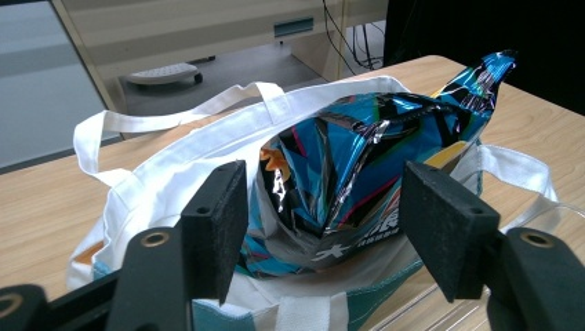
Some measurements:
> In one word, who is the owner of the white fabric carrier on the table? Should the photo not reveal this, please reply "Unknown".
Unknown
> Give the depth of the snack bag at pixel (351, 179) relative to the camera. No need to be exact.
13cm
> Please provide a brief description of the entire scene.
A white and teal fabric bag with handles stands open on a light wood-grain table, with a shiny blue and black packet inside it. Two black gripper fingers extend into the view from the lower left and lower right. Behind the table are pale furniture panels, some dark cables and a grey floor.
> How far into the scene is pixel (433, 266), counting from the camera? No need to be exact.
8cm
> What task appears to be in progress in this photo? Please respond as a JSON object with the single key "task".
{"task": "placing a shiny packet into a fabric bag or taking it out"}
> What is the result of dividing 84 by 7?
Dividing 84 by 7 gives 12.
